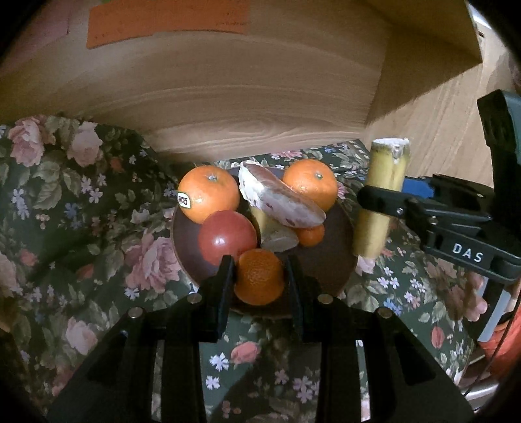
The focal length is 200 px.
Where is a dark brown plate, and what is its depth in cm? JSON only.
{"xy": [330, 260], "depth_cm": 19.2}
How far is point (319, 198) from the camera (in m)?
0.201
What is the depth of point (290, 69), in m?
0.250
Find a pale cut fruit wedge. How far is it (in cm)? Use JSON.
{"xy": [263, 190], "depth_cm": 17.0}
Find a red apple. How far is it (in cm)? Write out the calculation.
Position in the image: (225, 232)
Opposite edges: (198, 243), (254, 229)
Span in the image = sqrt((254 - 198)^2 + (243 - 229)^2) = 58 px
Physical span: about 4.6 cm
Distance from the camera = focal length * physical span / span in the image = 200 * 4.6 / 58 = 15.9 cm
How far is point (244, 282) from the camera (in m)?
0.111
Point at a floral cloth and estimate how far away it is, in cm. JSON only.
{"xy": [100, 213], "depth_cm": 15.2}
